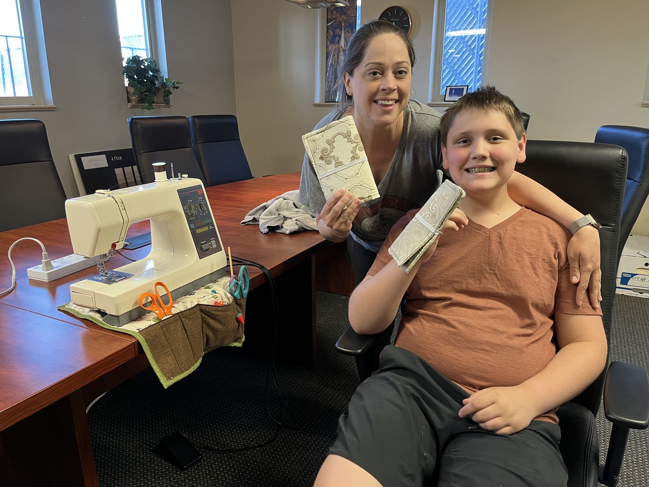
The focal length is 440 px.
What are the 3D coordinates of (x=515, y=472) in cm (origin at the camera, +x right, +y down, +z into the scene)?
(34, 41, 80)

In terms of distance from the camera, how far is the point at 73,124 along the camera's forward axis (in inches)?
148

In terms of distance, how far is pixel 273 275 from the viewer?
4.32ft

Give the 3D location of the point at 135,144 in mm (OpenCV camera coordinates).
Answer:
(-1059, -553, 2492)

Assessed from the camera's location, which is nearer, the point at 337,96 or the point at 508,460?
the point at 508,460

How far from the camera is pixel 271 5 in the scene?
5.03m

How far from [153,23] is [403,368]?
462 cm

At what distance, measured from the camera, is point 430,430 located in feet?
3.07

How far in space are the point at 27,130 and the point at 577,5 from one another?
411cm

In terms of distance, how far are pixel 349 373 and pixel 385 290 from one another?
115 cm

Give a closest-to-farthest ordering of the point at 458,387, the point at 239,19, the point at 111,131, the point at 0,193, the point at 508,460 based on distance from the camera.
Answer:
the point at 508,460
the point at 458,387
the point at 0,193
the point at 111,131
the point at 239,19

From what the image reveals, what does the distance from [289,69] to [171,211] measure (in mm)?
4501

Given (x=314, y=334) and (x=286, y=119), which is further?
(x=286, y=119)

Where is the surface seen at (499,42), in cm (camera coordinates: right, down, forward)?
(158, -182, 403)

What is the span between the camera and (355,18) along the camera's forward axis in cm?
471

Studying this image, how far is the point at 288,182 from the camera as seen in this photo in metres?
2.76

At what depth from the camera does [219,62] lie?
5.20m

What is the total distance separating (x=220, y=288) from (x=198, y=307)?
0.11 meters

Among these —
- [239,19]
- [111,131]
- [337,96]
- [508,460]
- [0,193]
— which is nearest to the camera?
[508,460]

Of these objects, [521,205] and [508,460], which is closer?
[508,460]

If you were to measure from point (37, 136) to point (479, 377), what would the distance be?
2173 mm

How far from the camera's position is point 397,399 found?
94 cm

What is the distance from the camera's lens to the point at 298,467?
1.53 meters
